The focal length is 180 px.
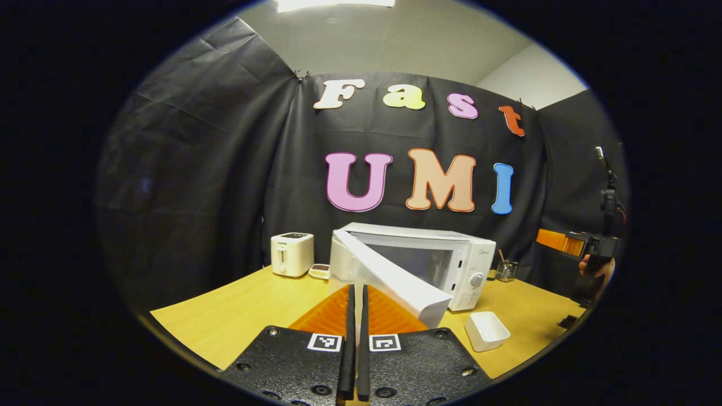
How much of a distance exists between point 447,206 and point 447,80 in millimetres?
930

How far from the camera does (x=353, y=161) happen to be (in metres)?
0.789

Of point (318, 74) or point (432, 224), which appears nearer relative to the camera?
point (432, 224)

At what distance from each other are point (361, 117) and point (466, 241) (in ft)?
2.571

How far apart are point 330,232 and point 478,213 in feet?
2.293

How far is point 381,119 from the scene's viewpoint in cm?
78.7

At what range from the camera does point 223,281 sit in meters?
0.507

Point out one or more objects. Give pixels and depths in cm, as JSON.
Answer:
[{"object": "single wooden table", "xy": [237, 310], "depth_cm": 27.9}]

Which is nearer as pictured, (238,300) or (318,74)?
(238,300)

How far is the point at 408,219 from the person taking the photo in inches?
29.24

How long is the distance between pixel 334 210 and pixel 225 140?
58.6 cm

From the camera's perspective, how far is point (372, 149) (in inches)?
30.57

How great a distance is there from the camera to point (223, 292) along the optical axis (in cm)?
33.1

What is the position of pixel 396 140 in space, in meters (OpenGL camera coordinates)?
(0.164, 0.340, -0.761)

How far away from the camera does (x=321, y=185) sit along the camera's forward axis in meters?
0.819

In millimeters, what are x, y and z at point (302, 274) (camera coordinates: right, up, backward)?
(-214, -286, -596)

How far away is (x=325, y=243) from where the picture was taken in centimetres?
81.5
